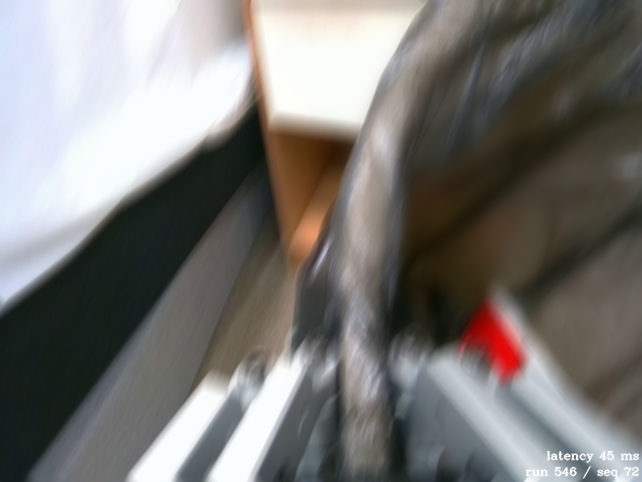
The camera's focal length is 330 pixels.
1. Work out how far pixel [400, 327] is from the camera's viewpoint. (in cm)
The z-distance from the camera to pixel [400, 327] is 11.0 centimeters.
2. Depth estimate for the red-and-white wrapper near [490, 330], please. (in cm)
The range from the camera to the red-and-white wrapper near [490, 330] is 21.2 centimeters.
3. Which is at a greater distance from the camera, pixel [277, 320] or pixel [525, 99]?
Of pixel [277, 320] and pixel [525, 99], the one with the larger depth is pixel [277, 320].
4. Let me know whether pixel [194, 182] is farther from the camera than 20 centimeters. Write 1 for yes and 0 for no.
1
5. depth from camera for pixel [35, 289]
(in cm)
The estimated depth of pixel [35, 289] from the camera is 28.5 centimeters.
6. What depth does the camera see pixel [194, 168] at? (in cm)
The camera is separated from pixel [194, 168] by 44.0 centimeters.
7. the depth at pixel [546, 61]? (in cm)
The camera is separated from pixel [546, 61] by 14.6 centimeters.
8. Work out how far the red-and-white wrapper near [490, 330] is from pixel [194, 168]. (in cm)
Straight-line distance, the red-and-white wrapper near [490, 330] to pixel [194, 168]: 38.1 centimeters.
